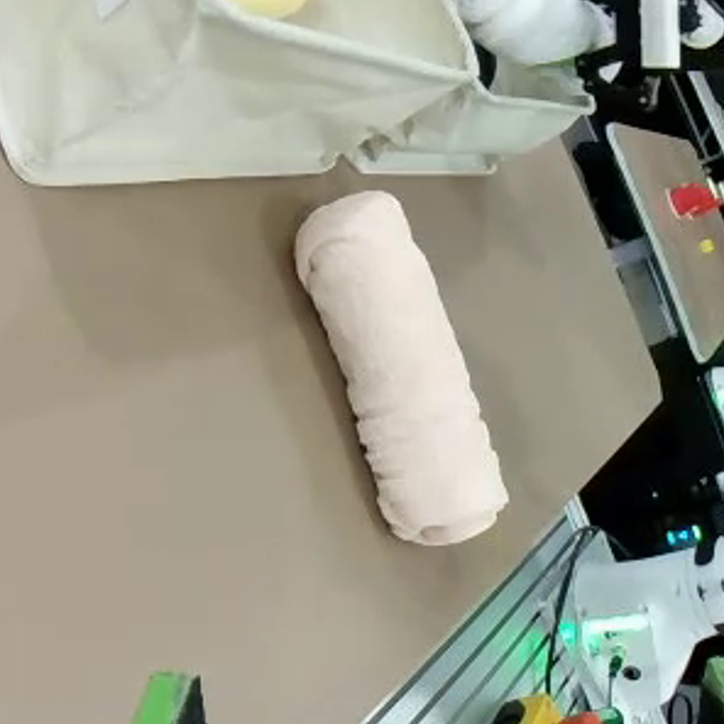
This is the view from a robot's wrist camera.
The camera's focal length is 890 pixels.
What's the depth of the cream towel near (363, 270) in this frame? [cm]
50.6 cm.
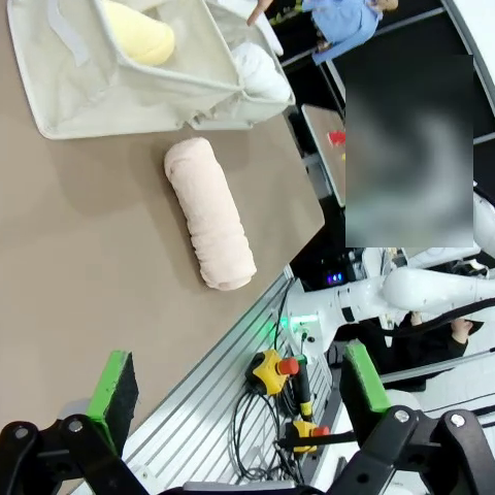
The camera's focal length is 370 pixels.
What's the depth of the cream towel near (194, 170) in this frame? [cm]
49.0 cm.
